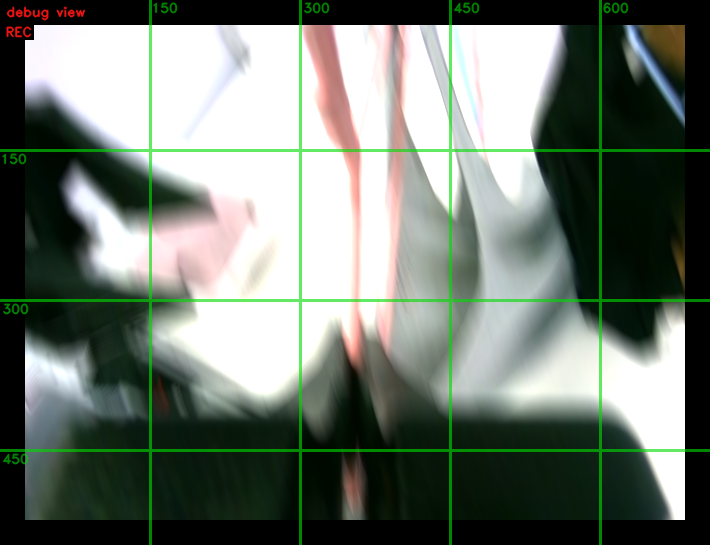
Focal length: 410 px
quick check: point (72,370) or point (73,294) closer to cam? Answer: Point (73,294).
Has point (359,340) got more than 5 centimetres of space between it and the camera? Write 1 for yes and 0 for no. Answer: 1
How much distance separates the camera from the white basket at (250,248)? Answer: 64.6 centimetres.
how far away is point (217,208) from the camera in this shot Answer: 68.5 centimetres.
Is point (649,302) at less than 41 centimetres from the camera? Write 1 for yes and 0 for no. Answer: 0
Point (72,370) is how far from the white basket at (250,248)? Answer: 30.5 centimetres.
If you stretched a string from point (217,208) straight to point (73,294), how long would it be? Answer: 49.2 centimetres.
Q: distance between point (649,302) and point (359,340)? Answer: 55.6 centimetres.
